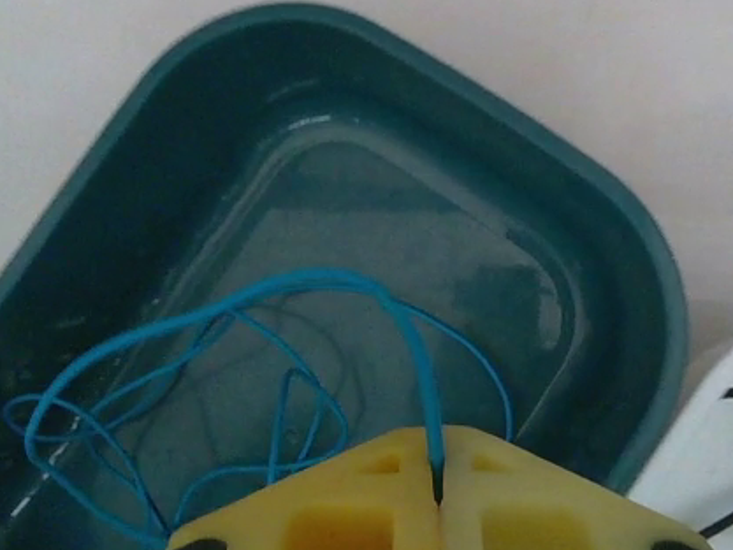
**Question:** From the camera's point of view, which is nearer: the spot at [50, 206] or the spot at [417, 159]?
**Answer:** the spot at [50, 206]

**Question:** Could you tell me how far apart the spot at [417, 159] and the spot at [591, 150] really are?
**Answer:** 6.0 cm

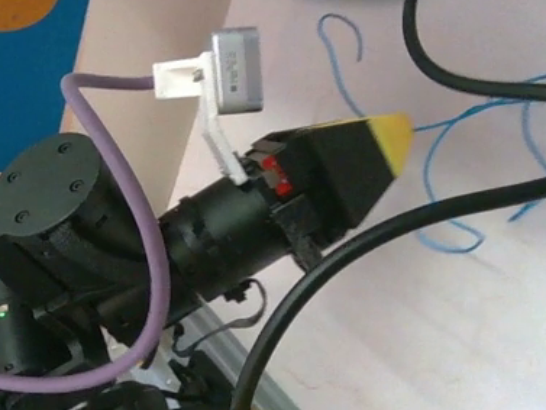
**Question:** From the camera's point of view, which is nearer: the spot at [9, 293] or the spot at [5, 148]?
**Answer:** the spot at [9, 293]

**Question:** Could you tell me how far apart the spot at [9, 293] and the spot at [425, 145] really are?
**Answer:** 28.3 cm

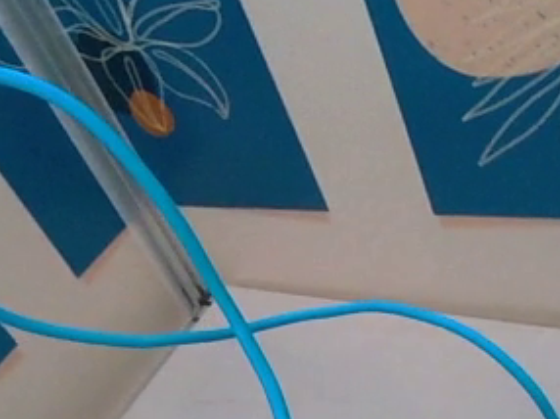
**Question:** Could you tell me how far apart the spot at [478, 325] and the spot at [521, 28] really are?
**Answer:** 32.9 cm

